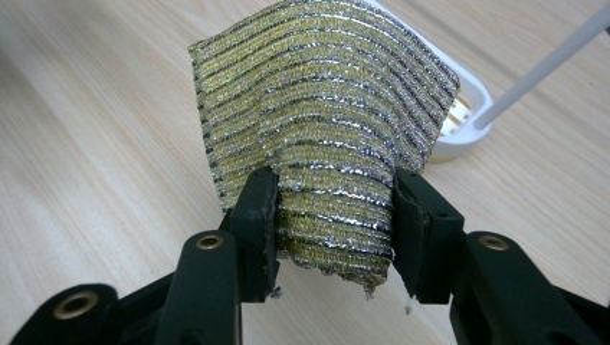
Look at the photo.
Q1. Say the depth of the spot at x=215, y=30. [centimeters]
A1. It's 24.9 cm away.

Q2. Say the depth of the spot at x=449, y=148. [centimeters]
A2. 20.2 cm or so.

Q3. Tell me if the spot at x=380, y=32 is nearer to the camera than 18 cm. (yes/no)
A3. Yes.

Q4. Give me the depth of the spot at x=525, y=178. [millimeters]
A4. Somewhere near 216 mm.

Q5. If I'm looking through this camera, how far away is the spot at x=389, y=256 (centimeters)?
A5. 8.7 cm from the camera.

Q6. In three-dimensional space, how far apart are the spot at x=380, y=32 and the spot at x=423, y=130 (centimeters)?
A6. That's roughly 4.0 cm.

